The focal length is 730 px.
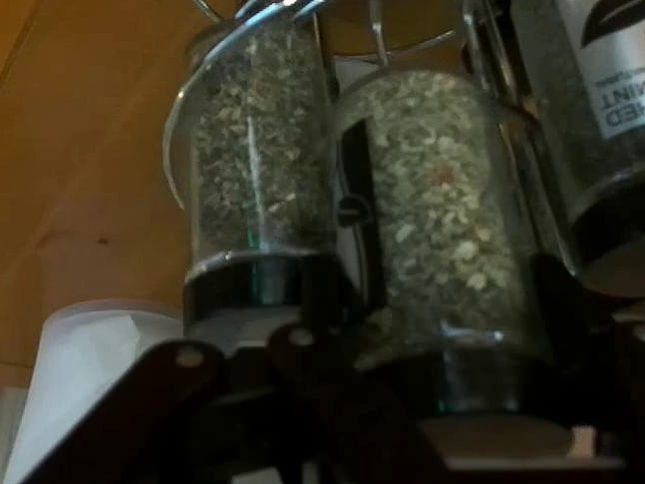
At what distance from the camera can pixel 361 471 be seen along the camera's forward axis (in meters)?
0.088

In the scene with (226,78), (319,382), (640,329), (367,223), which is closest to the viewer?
(319,382)

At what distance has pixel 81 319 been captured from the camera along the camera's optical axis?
691 mm

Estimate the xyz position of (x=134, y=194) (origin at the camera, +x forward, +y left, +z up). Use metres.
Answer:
(0.527, 0.137, 0.035)

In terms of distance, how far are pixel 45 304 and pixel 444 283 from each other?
60.9 cm

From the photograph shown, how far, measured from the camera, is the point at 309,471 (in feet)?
0.350

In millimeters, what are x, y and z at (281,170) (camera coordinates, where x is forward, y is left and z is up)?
(188, 11, 19)

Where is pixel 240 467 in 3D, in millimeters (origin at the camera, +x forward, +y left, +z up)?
(121, 13, -37)

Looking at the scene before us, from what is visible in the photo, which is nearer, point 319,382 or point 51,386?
point 319,382

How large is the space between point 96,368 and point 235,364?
57.9 centimetres

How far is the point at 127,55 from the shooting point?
40.5 cm

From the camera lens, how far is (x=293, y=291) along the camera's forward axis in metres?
0.174

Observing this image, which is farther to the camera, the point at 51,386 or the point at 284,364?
the point at 51,386

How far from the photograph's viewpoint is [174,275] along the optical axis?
2.140 feet

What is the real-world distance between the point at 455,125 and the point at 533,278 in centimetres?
3.7

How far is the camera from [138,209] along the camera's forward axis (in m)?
0.547

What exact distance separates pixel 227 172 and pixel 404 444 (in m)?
0.112

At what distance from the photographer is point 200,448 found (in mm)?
116

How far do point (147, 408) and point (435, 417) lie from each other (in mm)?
53

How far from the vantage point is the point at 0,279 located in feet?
2.046

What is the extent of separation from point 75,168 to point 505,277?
1.339ft

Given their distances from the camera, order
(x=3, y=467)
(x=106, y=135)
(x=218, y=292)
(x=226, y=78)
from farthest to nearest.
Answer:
(x=3, y=467) → (x=106, y=135) → (x=226, y=78) → (x=218, y=292)

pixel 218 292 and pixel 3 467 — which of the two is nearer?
pixel 218 292
